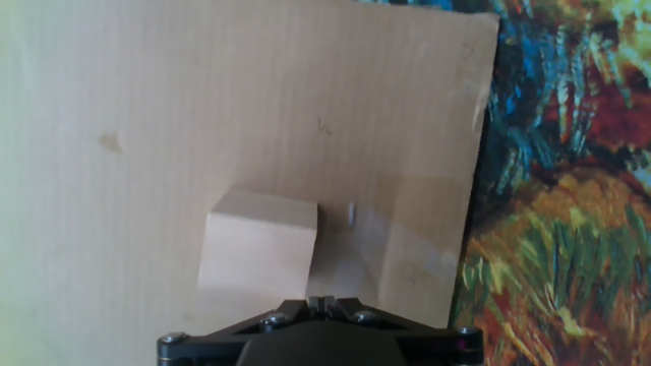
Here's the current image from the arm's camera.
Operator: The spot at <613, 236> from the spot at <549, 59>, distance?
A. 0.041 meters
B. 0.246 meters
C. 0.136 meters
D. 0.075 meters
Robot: C. 0.136 meters
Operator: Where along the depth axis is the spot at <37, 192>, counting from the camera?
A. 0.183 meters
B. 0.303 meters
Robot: B. 0.303 meters
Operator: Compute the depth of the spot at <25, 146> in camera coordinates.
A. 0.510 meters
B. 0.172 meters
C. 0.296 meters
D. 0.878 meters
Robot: C. 0.296 meters
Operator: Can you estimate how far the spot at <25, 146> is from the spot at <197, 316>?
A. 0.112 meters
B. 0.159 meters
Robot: B. 0.159 meters
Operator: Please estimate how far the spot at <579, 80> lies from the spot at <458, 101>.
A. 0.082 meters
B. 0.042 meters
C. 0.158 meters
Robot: A. 0.082 meters
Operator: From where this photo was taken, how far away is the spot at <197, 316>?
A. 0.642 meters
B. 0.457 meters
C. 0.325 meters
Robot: C. 0.325 meters
